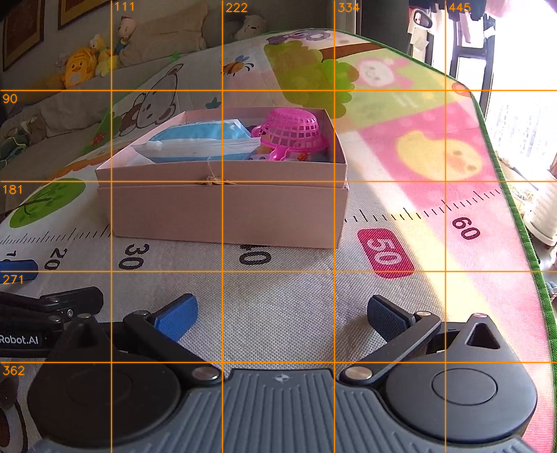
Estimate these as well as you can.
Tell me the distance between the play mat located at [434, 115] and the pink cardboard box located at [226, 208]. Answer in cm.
A straight line from the play mat located at [434, 115] to the pink cardboard box located at [226, 208] would be 36.2 centimeters long.
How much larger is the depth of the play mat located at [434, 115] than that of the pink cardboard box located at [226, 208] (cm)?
With the pink cardboard box located at [226, 208] set to zero depth, the play mat located at [434, 115] sits at 15.3 centimeters.
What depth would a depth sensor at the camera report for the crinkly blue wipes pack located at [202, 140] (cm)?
The crinkly blue wipes pack located at [202, 140] has a depth from the camera of 17.8 centimeters.
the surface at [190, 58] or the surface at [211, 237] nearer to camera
In the depth comparison of the surface at [190, 58] and the surface at [211, 237], the closer one is the surface at [211, 237].
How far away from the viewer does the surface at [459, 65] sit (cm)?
The distance from the camera to the surface at [459, 65] comes out to 194.5 centimeters.
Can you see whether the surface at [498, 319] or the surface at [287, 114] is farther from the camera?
Of the surface at [498, 319] and the surface at [287, 114], the one with the larger depth is the surface at [287, 114].
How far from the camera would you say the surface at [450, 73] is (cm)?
In this image, the depth of the surface at [450, 73] is roughly 211.2 centimeters.
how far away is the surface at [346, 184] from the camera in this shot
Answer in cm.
The distance between the lens and the surface at [346, 184] is 16.2 centimeters.
